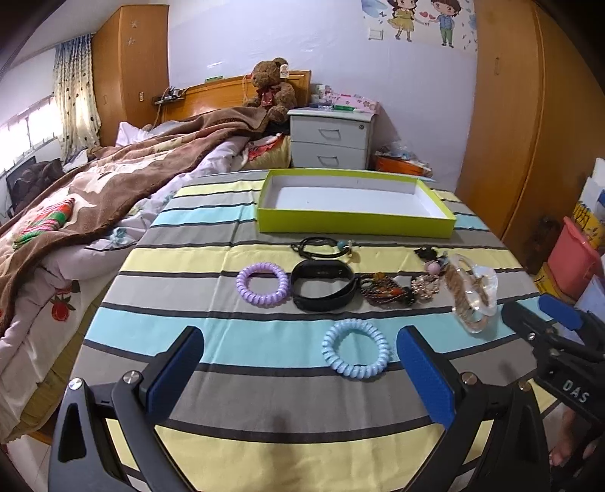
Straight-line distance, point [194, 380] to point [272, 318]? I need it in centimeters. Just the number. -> 8.5
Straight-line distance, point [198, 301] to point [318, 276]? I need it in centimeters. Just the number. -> 12.0
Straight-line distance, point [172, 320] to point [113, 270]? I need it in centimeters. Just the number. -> 39.2
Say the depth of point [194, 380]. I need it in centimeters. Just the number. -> 14.6
